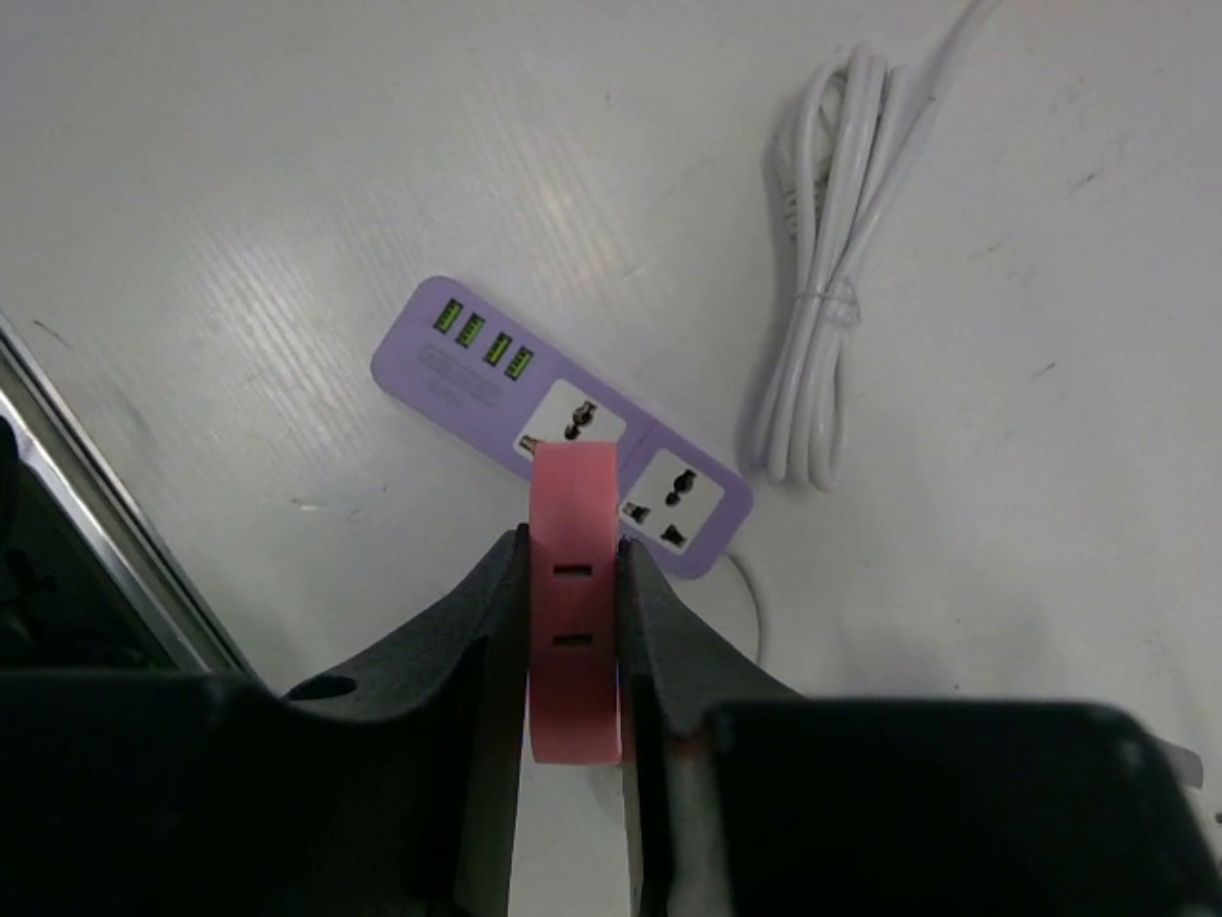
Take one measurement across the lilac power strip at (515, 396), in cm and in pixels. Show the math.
Actual size ~ 15.8 cm
Edges: (396, 321), (732, 535)
Size in pixels = sqrt((732 - 396)**2 + (535 - 321)**2) = 398 px
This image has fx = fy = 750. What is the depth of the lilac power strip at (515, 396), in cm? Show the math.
Depth = focal length * actual size / size in pixels = 750 * 15.8 / 398 = 29.8 cm
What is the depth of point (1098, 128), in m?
0.33
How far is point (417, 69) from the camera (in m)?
0.29
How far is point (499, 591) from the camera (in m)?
0.11
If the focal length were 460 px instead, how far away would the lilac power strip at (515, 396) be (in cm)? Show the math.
Depth = focal length * actual size / size in pixels = 460 * 15.8 / 398 = 18.3 cm
